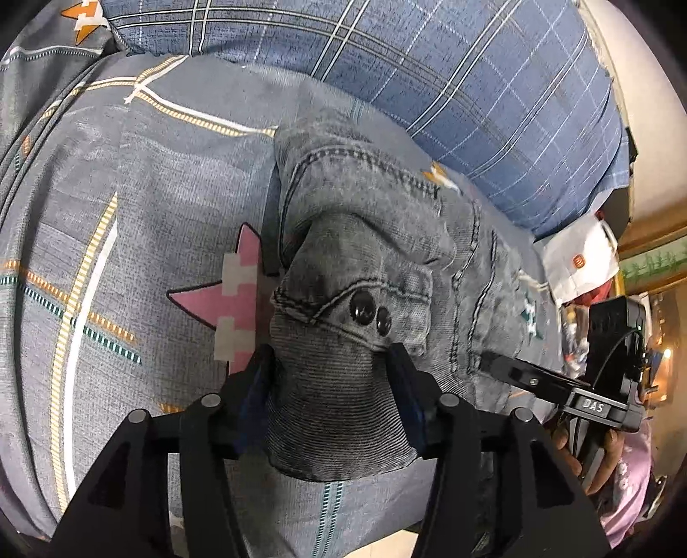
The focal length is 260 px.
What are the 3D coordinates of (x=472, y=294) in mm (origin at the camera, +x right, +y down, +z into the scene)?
(97, 9, 166)

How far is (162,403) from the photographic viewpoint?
10.9 centimetres

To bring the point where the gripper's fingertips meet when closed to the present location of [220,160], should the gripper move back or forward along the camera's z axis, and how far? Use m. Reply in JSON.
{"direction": "forward", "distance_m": 0.031}

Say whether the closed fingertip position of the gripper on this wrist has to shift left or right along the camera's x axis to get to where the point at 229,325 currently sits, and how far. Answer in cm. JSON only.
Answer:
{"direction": "left", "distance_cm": 5.6}

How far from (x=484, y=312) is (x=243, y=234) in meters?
0.174

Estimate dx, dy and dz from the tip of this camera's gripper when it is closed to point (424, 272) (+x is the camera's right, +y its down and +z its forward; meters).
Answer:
(0.049, -0.039, 0.006)

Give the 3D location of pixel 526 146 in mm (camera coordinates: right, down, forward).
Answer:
(318, -221, 307)

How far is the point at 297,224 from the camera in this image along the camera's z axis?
11.6 cm

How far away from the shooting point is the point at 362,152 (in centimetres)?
12.1

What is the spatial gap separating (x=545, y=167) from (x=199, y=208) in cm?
53.9

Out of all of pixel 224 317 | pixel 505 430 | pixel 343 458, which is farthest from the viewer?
pixel 224 317

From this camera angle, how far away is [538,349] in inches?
13.32

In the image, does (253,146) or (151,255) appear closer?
(151,255)

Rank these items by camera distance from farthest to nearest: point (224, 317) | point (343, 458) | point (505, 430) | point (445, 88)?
point (445, 88)
point (224, 317)
point (343, 458)
point (505, 430)

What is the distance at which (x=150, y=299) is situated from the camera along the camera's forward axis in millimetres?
119

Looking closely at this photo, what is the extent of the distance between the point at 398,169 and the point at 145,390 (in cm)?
18.3

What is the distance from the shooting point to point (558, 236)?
482 mm

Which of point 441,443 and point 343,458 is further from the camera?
point 343,458

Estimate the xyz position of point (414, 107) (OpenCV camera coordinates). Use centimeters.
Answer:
(10.7, -22.9, 28.3)

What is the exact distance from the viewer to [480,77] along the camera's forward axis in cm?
22.4

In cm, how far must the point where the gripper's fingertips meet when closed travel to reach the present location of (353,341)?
3.2

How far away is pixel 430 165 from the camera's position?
32.4 centimetres

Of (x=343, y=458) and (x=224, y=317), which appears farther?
(x=224, y=317)

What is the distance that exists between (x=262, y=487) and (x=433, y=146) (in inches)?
17.46

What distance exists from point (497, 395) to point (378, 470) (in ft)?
0.448

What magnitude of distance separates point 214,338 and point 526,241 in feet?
2.035

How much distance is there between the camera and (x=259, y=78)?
0.672 feet
